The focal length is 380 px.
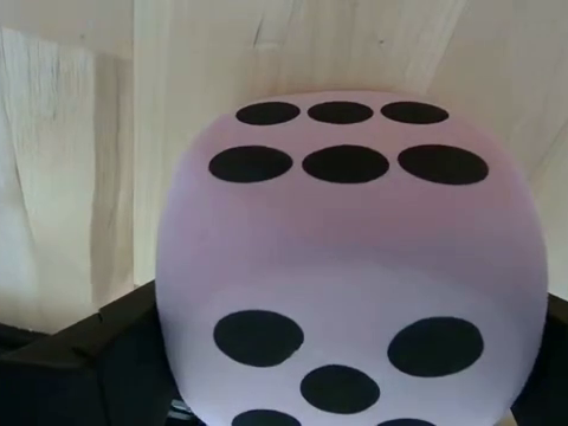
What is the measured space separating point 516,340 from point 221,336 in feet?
0.174

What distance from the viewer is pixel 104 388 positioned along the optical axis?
6.1cm

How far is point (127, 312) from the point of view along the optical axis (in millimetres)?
75

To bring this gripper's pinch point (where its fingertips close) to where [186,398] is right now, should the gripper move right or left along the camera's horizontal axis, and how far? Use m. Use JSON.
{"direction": "left", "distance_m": 0.032}

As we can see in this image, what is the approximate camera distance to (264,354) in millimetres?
70

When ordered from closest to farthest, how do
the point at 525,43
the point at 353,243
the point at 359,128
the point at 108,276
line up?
the point at 353,243 < the point at 359,128 < the point at 525,43 < the point at 108,276

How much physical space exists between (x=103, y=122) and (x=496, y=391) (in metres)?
0.139

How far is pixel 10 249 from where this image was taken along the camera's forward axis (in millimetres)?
171

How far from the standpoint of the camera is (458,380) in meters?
0.069

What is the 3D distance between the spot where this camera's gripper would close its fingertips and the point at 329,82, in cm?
6.3

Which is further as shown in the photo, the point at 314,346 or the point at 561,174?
the point at 561,174

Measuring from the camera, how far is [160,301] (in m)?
0.077

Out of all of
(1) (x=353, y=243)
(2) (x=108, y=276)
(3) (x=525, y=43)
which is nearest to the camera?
(1) (x=353, y=243)

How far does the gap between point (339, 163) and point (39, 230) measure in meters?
0.147

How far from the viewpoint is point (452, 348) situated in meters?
0.066

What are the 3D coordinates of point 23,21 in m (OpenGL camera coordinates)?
(-0.082, 0.060, -0.120)

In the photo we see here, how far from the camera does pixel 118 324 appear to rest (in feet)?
0.229

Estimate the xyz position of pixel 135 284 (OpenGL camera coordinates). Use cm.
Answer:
(-6.8, -3.3, -17.6)

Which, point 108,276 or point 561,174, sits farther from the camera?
point 108,276

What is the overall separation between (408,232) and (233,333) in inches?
1.40

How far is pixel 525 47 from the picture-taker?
0.110 meters

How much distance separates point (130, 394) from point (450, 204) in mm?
67

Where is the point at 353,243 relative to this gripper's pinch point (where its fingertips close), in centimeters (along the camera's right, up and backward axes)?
(0.0, 1.5, 4.6)

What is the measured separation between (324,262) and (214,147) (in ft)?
0.119

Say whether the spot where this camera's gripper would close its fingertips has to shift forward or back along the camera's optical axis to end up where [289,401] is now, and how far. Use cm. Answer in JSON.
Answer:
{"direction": "back", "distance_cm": 3.5}

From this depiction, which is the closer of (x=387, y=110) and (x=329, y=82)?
(x=387, y=110)

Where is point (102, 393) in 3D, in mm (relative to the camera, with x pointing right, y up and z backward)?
(-29, -29, -61)
